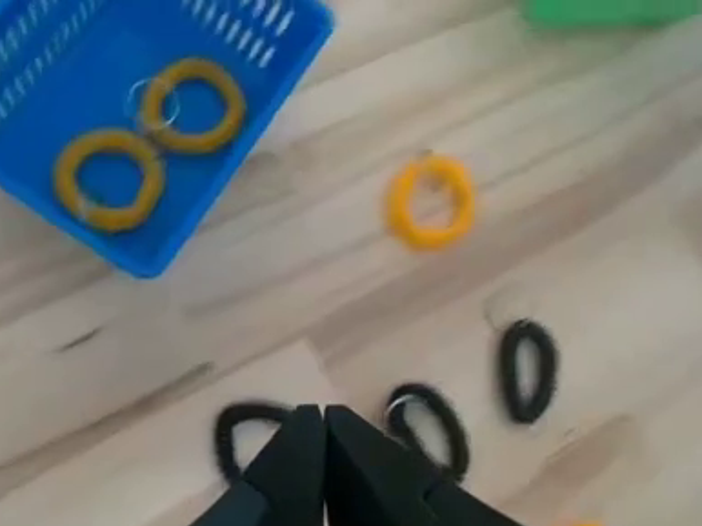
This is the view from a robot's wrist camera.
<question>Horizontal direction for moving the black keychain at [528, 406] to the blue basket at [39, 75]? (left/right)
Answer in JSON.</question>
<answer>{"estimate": "left"}</answer>
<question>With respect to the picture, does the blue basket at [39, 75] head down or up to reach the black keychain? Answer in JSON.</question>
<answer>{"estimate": "down"}</answer>
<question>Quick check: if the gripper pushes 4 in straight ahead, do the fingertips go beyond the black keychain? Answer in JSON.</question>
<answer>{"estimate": false}</answer>
